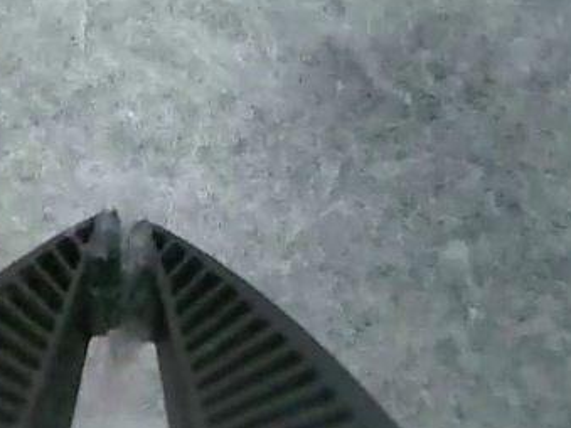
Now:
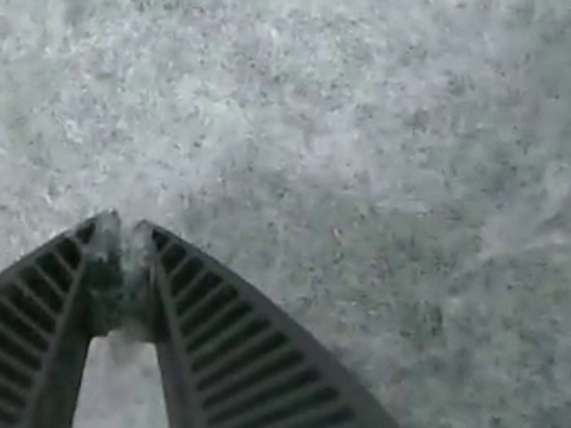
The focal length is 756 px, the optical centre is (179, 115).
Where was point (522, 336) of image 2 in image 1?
[334, 269]
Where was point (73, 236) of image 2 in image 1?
on the gripper
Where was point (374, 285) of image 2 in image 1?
[236, 265]
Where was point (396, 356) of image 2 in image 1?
hidden
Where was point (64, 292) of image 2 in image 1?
on the gripper
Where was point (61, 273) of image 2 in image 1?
on the gripper
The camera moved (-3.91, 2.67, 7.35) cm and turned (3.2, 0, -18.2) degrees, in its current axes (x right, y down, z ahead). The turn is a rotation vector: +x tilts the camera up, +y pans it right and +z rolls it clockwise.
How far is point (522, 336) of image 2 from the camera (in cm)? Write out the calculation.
Same point in image 1: (334, 269)
Lens distortion: small
Without the rotation = (334, 269) rotated by (-3.2, 0, 18.2) degrees = (273, 354)
Parallax in x = 273 - 522 = -249 px
Pixels from centre = 273 - 179 = 94 px
Depth = (focal length * move right - pixels from centre * move ahead) / parallax = (756 * (-3.91) - 94 * 7.35) / (-249) = (-2955.96 - 690.9) / (-249) = -3646.86 / (-249) = 14.6 cm
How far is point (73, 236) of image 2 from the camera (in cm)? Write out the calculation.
Same point in image 1: it moves with the camera, so can't triangulate
Depth ~ 12.6 cm
